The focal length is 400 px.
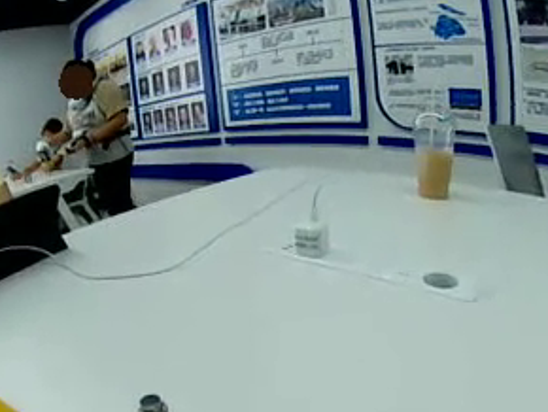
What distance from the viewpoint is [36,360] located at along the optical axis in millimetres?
307

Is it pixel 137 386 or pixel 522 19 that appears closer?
pixel 137 386

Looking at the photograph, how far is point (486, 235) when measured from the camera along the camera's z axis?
0.547 metres

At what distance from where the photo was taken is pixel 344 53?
2248mm

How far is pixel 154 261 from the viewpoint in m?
0.535

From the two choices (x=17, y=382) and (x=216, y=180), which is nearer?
(x=17, y=382)

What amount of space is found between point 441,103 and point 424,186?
56.47 inches

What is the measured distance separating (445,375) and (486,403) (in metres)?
0.042

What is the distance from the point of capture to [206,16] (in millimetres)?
2832

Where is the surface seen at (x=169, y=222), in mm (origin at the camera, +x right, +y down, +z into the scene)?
(-197, 27, 733)

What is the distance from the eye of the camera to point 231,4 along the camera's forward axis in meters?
2.663

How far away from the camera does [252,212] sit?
0.739 m

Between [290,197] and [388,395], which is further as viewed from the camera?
[290,197]

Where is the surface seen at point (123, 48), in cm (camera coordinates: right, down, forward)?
(-146.3, -165.6, 360.6)

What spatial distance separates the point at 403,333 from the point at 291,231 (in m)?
0.316

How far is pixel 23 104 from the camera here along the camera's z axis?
3.960 metres

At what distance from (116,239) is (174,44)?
115.08 inches

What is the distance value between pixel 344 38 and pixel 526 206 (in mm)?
1807

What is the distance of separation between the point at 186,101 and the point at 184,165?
0.595m

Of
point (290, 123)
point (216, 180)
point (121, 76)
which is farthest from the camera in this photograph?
point (121, 76)

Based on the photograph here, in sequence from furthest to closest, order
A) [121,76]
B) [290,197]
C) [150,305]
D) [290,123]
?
[121,76], [290,123], [290,197], [150,305]

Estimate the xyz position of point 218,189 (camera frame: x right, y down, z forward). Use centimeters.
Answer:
(-13.6, -4.1, 97.8)

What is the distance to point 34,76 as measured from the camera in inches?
158.16
